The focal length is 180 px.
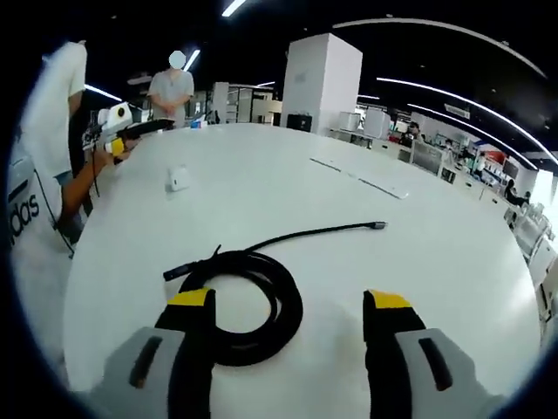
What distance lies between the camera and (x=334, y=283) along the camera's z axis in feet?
0.496

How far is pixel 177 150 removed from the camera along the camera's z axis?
565mm

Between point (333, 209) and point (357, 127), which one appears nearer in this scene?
point (333, 209)

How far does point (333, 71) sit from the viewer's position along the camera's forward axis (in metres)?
2.353

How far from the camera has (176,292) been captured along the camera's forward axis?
120 millimetres

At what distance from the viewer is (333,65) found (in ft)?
7.502

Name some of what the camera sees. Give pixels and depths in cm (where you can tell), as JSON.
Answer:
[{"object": "black Type-C cable", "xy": [253, 301]}, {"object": "adapter", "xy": [179, 179], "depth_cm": 27.0}, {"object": "table", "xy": [288, 201], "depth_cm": 28.0}]

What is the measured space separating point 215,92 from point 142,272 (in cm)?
723.4

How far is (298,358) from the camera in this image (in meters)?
0.091

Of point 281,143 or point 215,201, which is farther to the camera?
point 281,143

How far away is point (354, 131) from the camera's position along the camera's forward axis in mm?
2409

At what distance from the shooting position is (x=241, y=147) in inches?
24.27

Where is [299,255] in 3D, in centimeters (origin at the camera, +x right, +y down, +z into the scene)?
(1.0, 4.2, 18.0)

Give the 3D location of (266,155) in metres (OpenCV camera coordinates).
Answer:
(-0.068, -0.172, 0.529)

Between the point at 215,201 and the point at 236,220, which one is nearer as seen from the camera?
the point at 236,220

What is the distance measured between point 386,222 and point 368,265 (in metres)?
0.114

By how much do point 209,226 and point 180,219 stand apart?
0.046 m

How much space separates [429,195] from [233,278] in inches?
20.94
